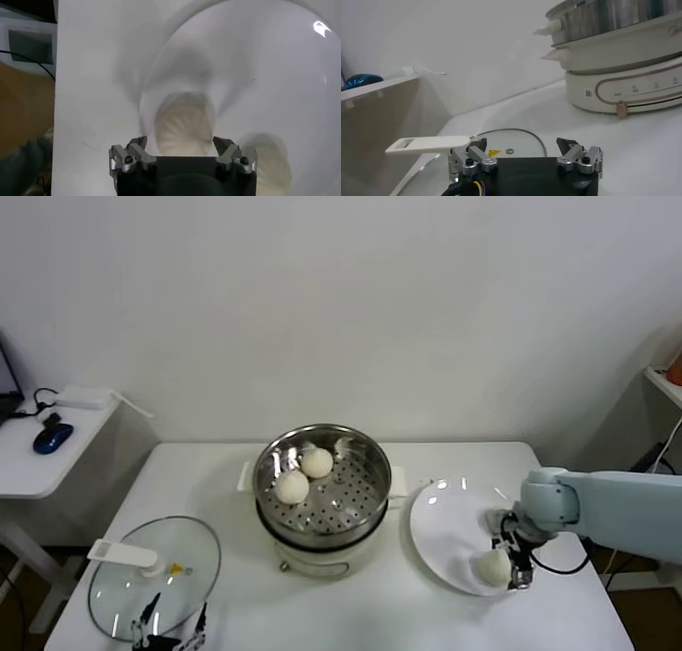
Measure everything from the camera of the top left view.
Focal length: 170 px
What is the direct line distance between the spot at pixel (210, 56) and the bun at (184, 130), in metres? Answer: 0.110 metres
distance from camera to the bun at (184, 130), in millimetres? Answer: 243 millimetres
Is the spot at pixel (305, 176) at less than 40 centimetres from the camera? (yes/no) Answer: yes
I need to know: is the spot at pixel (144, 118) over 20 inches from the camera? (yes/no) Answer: no
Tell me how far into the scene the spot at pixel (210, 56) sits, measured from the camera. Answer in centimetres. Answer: 24.6 centimetres
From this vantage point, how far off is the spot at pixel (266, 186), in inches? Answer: 9.6 inches
